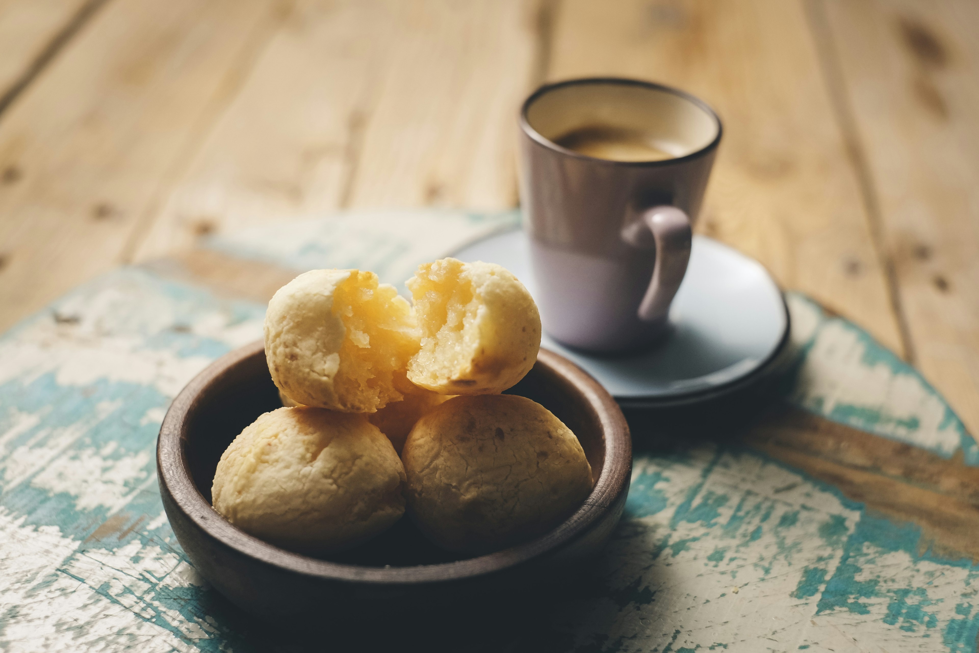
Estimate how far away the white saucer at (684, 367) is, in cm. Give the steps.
Edges: (451, 253), (763, 266)
Real span ≈ 9.7 cm
Span in the image = √((763 − 451)² + (266 − 253)²) = 312 px
Focal length ≈ 1810 px
Depth = focal length × real span ÷ span in the image = 1810 × 9.7 ÷ 312 = 56.3 cm
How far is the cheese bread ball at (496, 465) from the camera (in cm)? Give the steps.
Edges: (405, 474), (592, 474)
Real span ≈ 4.6 cm
Span in the image = 592 − 405 = 187 px
Depth = focal length × real span ÷ span in the image = 1810 × 4.6 ÷ 187 = 44.5 cm
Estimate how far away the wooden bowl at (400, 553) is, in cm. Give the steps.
Edges: (155, 464), (630, 479)
Real span ≈ 11.4 cm
Span in the image = √((630 − 155)² + (479 − 464)²) = 475 px
Depth = focal length × real span ÷ span in the image = 1810 × 11.4 ÷ 475 = 43.4 cm
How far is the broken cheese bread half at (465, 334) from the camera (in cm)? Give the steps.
Edges: (474, 261), (474, 394)
Real span ≈ 3.3 cm
Span in the image = 394 − 261 = 133 px
Depth = focal length × real span ÷ span in the image = 1810 × 3.3 ÷ 133 = 44.9 cm
